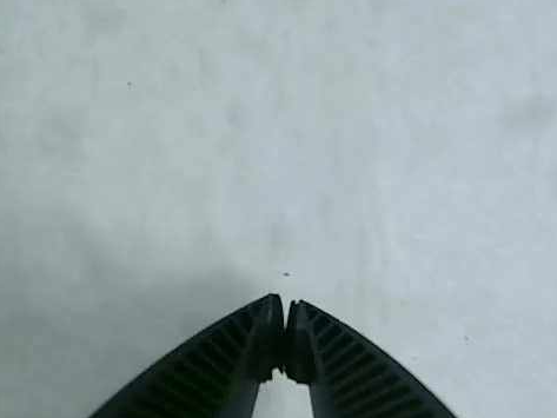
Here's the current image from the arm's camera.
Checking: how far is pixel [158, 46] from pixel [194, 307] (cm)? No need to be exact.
7 centimeters
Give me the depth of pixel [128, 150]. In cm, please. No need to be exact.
14 centimeters
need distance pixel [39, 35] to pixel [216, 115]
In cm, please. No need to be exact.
5 centimeters
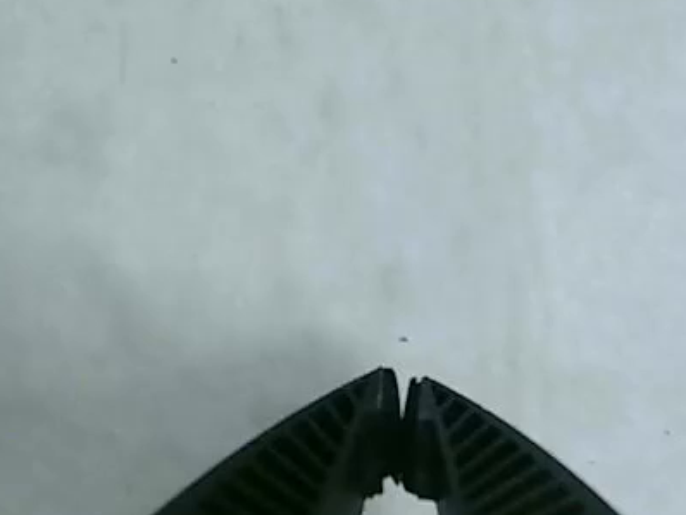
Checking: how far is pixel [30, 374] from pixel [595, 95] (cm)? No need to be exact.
11 centimeters
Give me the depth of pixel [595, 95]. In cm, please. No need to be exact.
15 centimeters
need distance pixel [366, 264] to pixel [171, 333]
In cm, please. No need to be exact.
4 centimeters
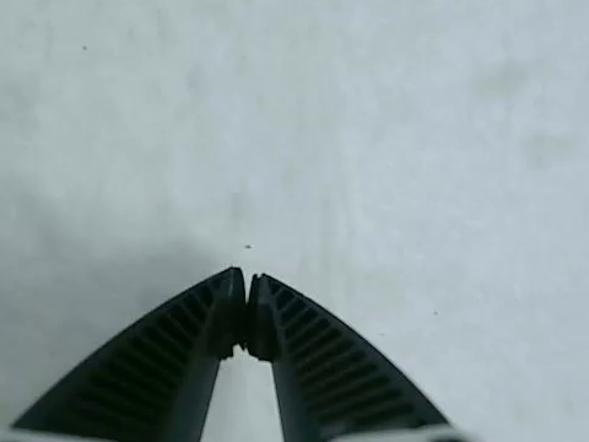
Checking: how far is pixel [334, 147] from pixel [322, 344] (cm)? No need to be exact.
6 centimeters
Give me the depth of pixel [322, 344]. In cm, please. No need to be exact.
10 centimeters
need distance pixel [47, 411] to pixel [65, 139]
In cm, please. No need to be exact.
7 centimeters
